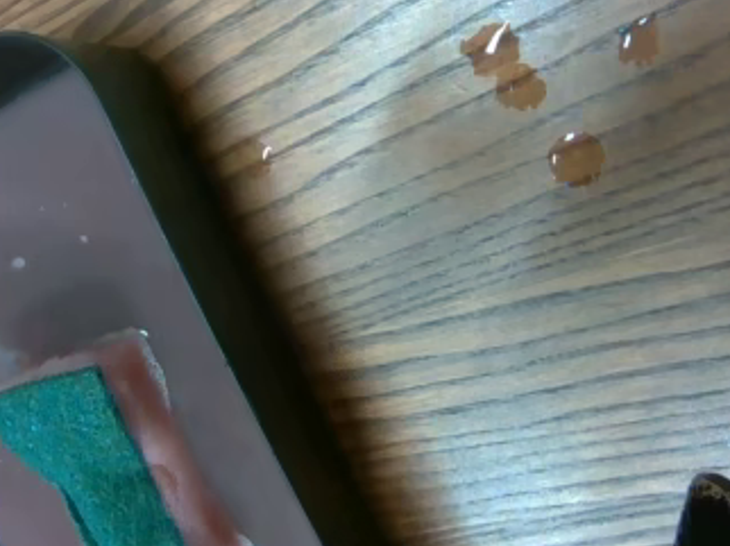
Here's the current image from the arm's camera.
What is the projected distance from the fingertips to the green sponge along the approach direction, in inches? A rough figure will do.
=> 5 inches
With respect to the gripper, is the green sponge located on the left or on the right?
=> left
